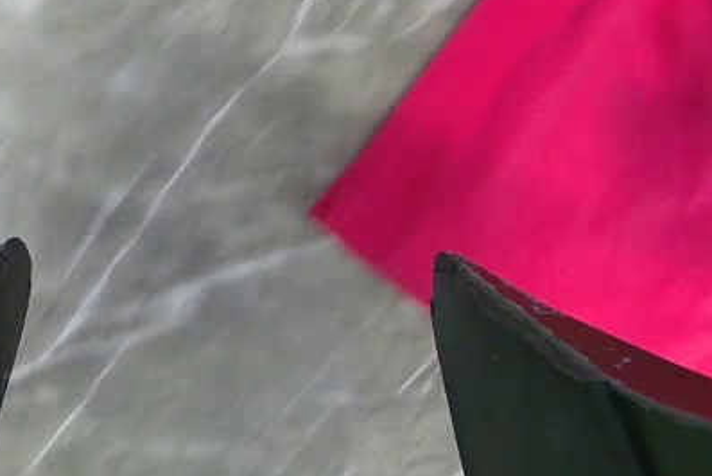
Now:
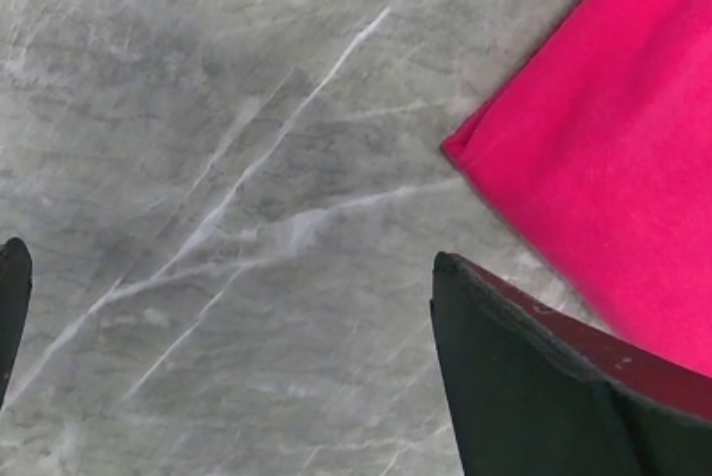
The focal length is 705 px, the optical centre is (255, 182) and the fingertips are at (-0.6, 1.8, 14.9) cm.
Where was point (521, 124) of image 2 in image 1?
[383, 184]
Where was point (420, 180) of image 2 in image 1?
[292, 244]
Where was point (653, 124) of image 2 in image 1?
[512, 175]
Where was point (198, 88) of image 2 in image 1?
[62, 183]
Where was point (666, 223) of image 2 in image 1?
[535, 267]
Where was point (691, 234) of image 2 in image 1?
[562, 275]
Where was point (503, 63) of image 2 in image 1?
[361, 129]
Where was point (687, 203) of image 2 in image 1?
[554, 246]
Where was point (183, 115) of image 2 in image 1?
[50, 210]
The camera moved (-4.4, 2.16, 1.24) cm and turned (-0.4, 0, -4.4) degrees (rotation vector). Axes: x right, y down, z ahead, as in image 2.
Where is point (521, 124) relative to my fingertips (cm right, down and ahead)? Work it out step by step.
In image 1: (383, 184)
Lens distortion: small
Without the rotation = (383, 184) rotated by (0.4, 0, 4.4) degrees = (383, 189)
Disparity in x = 383 - 521 = -138 px
Pixels from centre = 383 - 255 = 128 px
Depth = (focal length * move right - pixels from centre * move ahead) / disparity = (705 * (-4.4) - 128 * 1.24) / (-138) = (-3102 - 158.72) / (-138) = -3260.72 / (-138) = 23.6 cm
Right of the camera = (x - centre x) * depth / focal length = (521 - 255) * 23.6 / 705 = 8.9 cm
Down from the camera = (y - centre y) * depth / focal length = (124 - 182) * 23.6 / 705 = -1.9 cm
From the fingertips = (right, down, depth) - fingertips = (8.9, -1.9, 23.6) - (-0.6, 1.8, 14.9) = (9.5, -3.7, 8.7) cm
Would the fingertips close on that exact spot? no
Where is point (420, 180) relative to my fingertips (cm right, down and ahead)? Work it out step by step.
In image 1: (292, 244)
Lens distortion: small
Without the rotation = (292, 244) rotated by (0.4, 0, 4.4) degrees = (287, 242)
Disparity in x = 287 - 420 = -133 px
Pixels from centre = 287 - 255 = 32 px
Depth = (focal length * move right - pixels from centre * move ahead) / disparity = (705 * (-4.4) - 32 * 1.24) / (-133) = (-3102 - 39.68) / (-133) = -3141.68 / (-133) = 23.6 cm
Right of the camera = (x - centre x) * depth / focal length = (420 - 255) * 23.6 / 705 = 5.5 cm
Down from the camera = (y - centre y) * depth / focal length = (180 - 182) * 23.6 / 705 = -0.1 cm
From the fingertips = (right, down, depth) - fingertips = (5.5, -0.1, 23.6) - (-0.6, 1.8, 14.9) = (6.1, -1.9, 8.7) cm
Would the fingertips close on that exact spot? no
